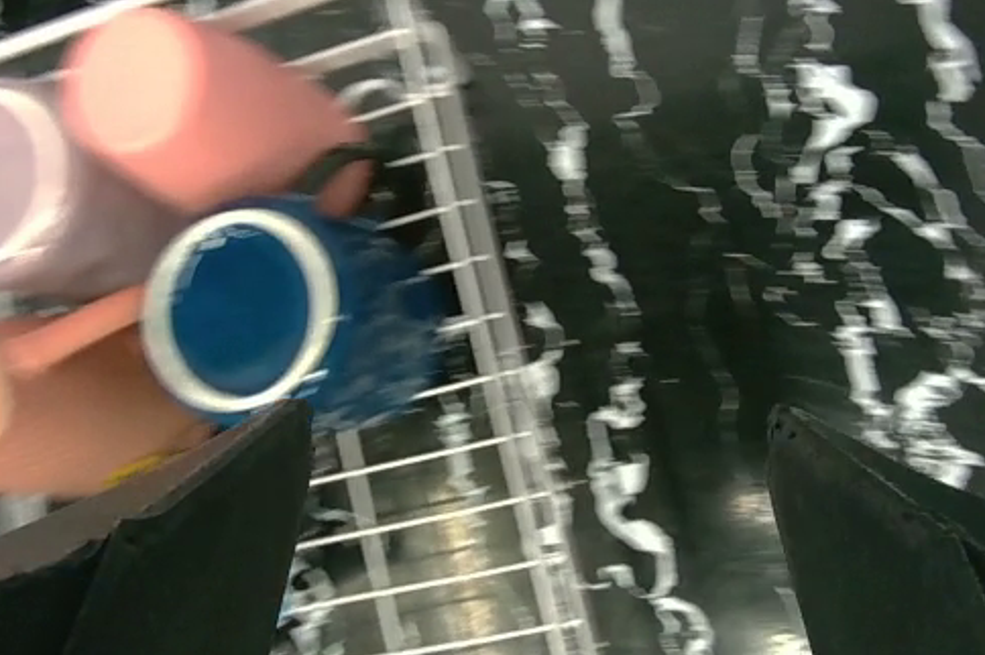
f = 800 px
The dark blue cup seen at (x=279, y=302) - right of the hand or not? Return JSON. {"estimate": false}
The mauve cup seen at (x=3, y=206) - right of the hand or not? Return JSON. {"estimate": false}
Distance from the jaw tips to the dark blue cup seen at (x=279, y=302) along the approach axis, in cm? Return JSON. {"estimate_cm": 10}
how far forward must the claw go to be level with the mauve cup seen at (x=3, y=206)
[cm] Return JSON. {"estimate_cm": 15}
